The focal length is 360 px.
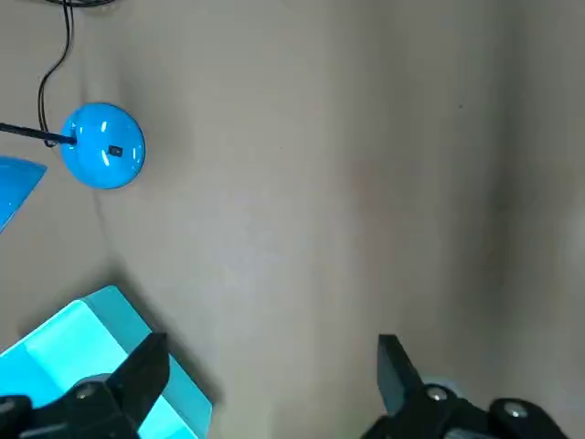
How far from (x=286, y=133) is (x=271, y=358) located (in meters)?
0.407

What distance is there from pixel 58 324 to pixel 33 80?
428 mm

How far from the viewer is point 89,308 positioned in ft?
1.793

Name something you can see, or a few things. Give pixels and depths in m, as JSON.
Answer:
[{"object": "turquoise bin", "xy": [65, 357], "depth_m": 0.659}]

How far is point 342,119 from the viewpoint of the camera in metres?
0.581

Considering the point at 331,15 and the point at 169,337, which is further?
the point at 169,337

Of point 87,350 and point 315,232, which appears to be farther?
point 87,350

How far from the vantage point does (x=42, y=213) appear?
623 millimetres

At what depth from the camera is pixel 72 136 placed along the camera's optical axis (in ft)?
1.884

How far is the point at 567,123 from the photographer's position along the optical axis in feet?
1.873

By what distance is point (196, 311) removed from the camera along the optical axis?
0.644m

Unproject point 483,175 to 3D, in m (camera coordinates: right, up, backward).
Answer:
(0.317, 0.083, -0.589)

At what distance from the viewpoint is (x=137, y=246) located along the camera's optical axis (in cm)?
62.8

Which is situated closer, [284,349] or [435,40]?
[435,40]

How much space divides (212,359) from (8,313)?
1.280 ft

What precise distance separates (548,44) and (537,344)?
509 mm

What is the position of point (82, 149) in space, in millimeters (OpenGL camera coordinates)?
(-345, 123, -575)

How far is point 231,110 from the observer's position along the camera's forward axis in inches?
23.01
